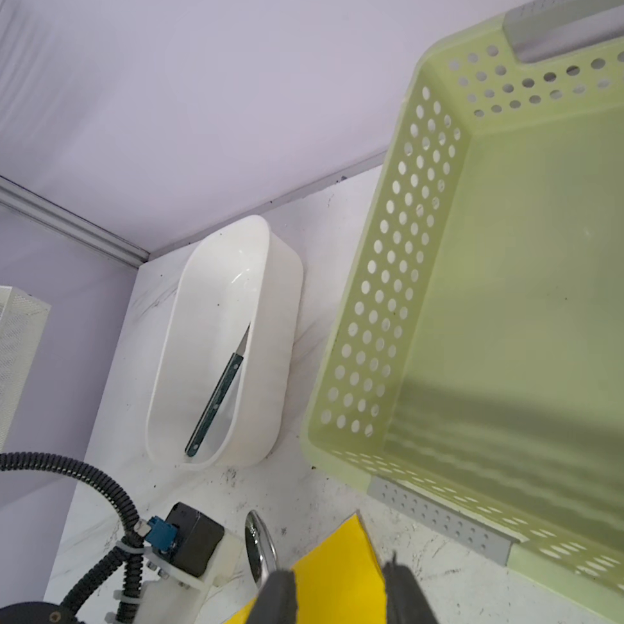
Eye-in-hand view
Input: Which vertical edge of the picture, left or right, is nearest to the teal-handled knife at pixel x=206, y=425?
Output: left
Input: To tow the green basket at pixel x=556, y=329 toward the nearer side edge of the picture, do you pull it right?
Output: yes
